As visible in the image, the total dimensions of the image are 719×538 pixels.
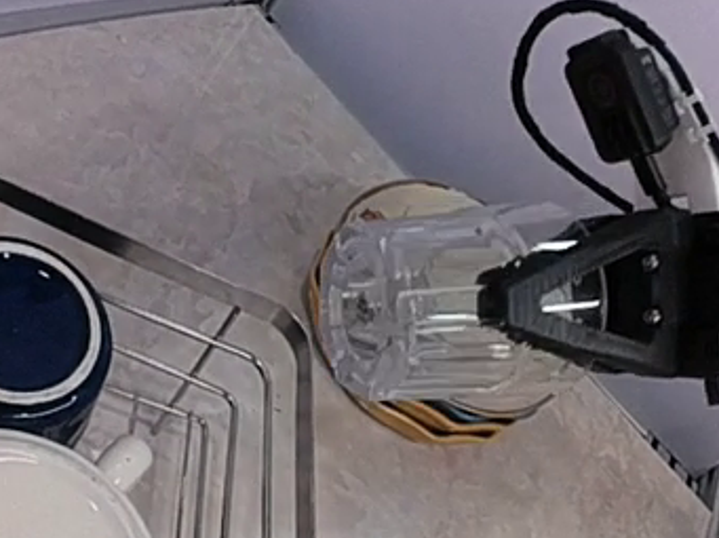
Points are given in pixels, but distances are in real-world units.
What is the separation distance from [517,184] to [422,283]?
487 mm

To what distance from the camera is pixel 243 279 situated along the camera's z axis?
0.501 meters

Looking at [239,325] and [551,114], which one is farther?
[551,114]

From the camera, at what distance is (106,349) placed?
10.98 inches

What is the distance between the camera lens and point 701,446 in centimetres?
73.2

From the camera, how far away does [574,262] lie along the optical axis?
0.258 metres

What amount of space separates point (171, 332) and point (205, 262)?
0.067 metres

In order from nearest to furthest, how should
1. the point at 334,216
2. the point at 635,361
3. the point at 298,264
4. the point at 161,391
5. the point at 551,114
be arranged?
the point at 635,361 → the point at 161,391 → the point at 298,264 → the point at 334,216 → the point at 551,114

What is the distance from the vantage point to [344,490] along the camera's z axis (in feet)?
1.459

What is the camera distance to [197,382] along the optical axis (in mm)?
419

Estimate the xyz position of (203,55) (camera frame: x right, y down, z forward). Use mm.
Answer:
(-140, -183, 627)

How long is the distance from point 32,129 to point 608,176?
0.504 meters

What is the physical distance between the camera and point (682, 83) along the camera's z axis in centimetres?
28.1

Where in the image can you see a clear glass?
(424, 300)

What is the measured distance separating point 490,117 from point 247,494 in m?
0.463

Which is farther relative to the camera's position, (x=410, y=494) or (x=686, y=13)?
(x=686, y=13)

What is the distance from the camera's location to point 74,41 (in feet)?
1.764

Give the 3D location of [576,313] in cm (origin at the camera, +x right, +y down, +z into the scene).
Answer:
(8.0, 1.7, 26.9)
